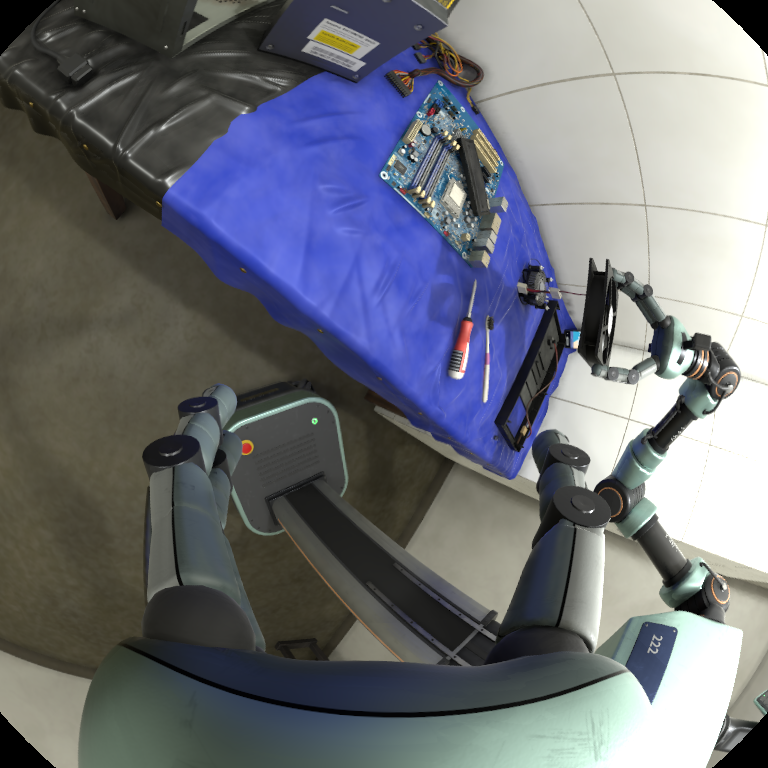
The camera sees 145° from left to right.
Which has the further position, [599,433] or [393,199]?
[599,433]

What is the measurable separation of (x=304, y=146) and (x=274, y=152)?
0.129ft

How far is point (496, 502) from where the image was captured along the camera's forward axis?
1.605 meters

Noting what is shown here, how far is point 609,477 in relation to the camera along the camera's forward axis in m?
0.464

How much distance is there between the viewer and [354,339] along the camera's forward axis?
38.2cm

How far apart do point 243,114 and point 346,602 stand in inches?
34.41

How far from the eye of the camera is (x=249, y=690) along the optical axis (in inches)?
0.71

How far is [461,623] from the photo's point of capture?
1.548 ft

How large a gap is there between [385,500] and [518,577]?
2.906 ft

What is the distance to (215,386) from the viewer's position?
0.381 feet

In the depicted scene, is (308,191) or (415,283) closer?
(308,191)

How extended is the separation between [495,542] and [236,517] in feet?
4.440

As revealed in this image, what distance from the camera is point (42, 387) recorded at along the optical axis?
51.4cm

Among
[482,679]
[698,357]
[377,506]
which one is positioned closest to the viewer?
[482,679]

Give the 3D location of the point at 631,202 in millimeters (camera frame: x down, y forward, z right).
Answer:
(-387, 413, 528)

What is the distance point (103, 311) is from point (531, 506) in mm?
2079

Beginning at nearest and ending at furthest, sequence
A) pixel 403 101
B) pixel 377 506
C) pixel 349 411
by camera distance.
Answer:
pixel 403 101, pixel 349 411, pixel 377 506

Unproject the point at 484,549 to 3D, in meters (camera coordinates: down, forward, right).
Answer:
(0.947, 1.501, 0.575)

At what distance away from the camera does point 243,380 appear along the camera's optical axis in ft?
3.294

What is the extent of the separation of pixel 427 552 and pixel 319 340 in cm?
172.0

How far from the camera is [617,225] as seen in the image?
19.27 inches

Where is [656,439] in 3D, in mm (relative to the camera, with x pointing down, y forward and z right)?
(96, 372, 472)

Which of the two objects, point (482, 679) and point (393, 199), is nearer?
point (482, 679)
